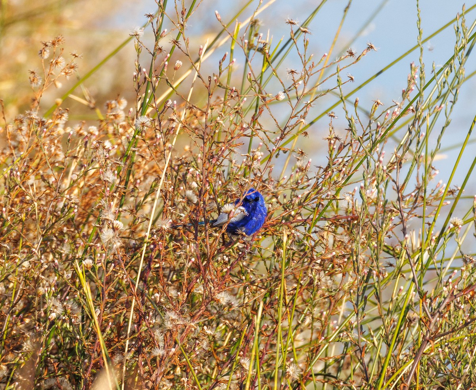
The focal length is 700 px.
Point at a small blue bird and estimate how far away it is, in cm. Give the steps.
Position in the image: (241, 214)
Edges: (173, 227), (266, 207)
Span in the image = sqrt((266 - 173)^2 + (227 - 207)^2) = 95 px
Physical span ≈ 10.8 cm
Distance from the camera = focal length * physical span / span in the image = 700 * 10.8 / 95 = 79.6 cm
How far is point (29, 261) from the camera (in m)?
0.682
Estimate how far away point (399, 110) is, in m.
0.677
